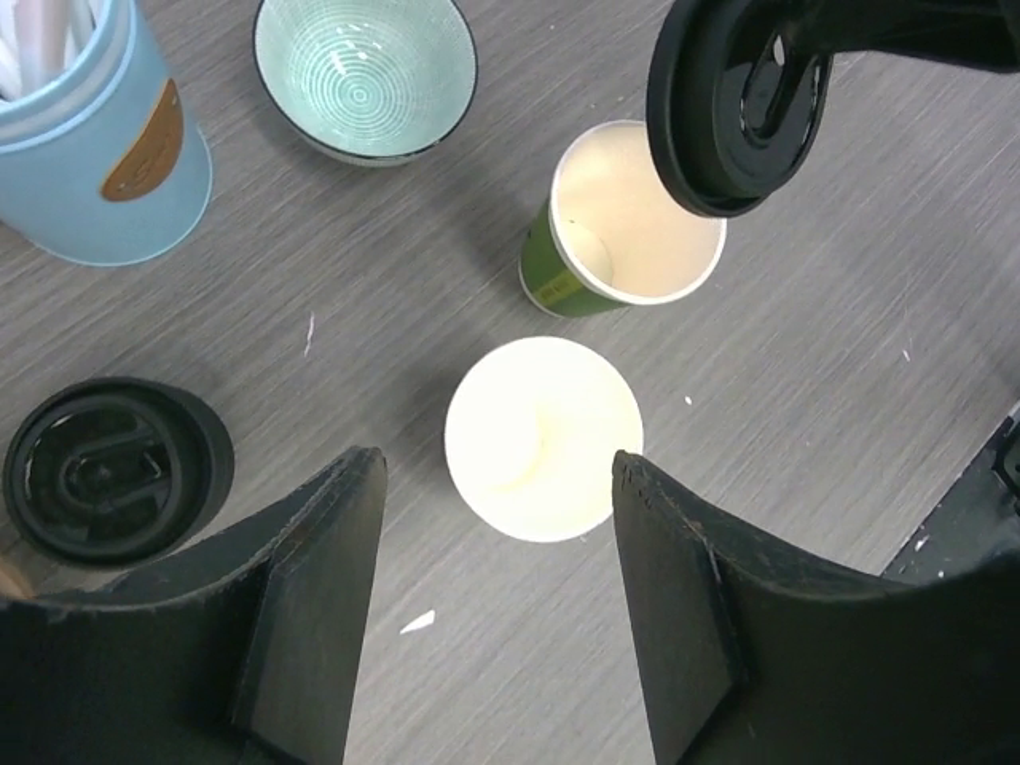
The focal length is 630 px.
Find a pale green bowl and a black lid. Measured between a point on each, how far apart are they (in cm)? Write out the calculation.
Pale green bowl: pixel (365, 72), depth ≈ 36.0 cm
Black lid: pixel (737, 99), depth ≈ 21.9 cm
Gap in the image plane ≈ 18.3 cm
Depth gap = 36.0 - 21.9 = 14.1 cm
Total distance = √(gap in the image plane² + depth gap²) = √(18.3² + 14.1²) = 23.1 cm
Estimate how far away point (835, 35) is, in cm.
21.2
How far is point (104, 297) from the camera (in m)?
0.329
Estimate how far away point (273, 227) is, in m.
0.354
